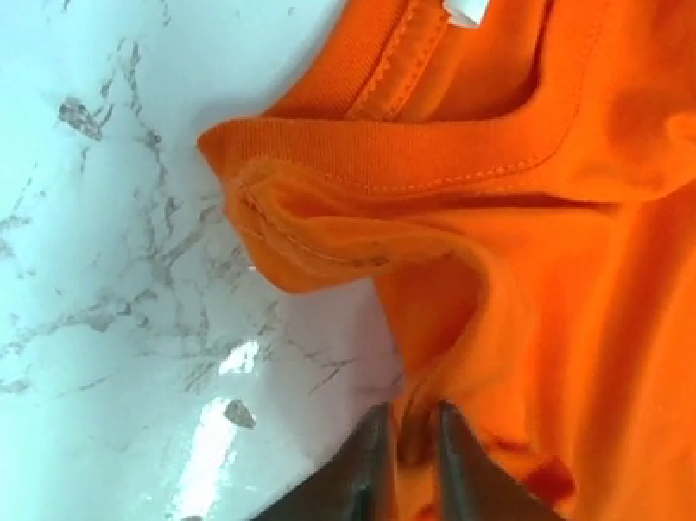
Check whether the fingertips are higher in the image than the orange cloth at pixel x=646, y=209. No
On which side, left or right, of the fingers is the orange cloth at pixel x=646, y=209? Right
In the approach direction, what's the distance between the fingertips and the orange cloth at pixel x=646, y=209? 99 millimeters
